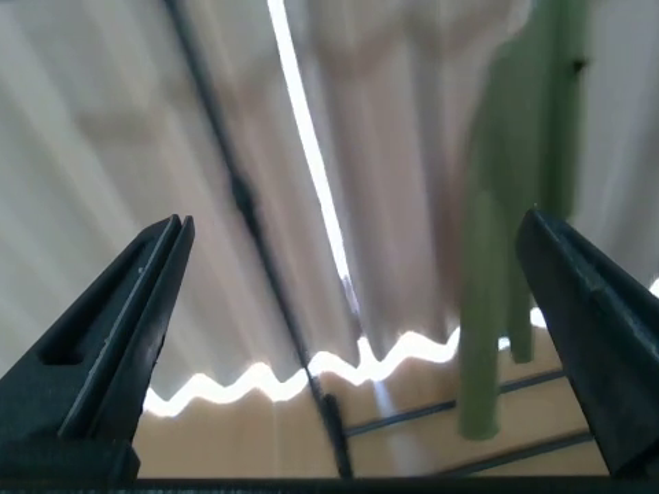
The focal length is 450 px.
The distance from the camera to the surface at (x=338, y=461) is one hundred two centimetres.
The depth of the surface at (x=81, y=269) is ninety centimetres.
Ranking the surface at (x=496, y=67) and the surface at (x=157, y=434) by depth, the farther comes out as the surface at (x=157, y=434).
